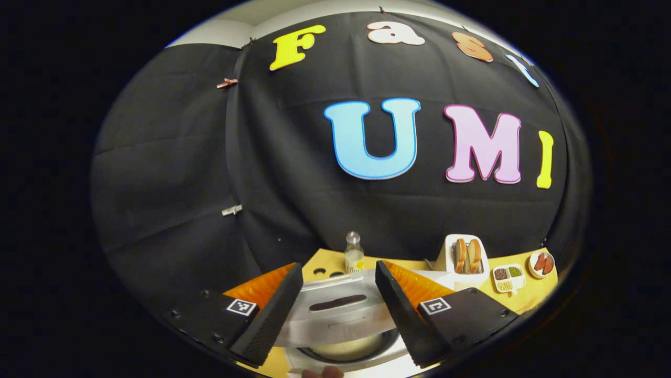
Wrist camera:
Prompt: Can you tell how far the spot at pixel (309, 198) is from the camera?
Response: It's roughly 0.654 metres from the lens.

Prompt: How far is the spot at pixel (309, 198) away from the spot at pixel (301, 78)?
Response: About 0.563 metres, straight-line.

Prompt: camera distance: the spot at pixel (298, 165) less than the spot at pixel (463, 198)? Answer yes or no.
Response: no

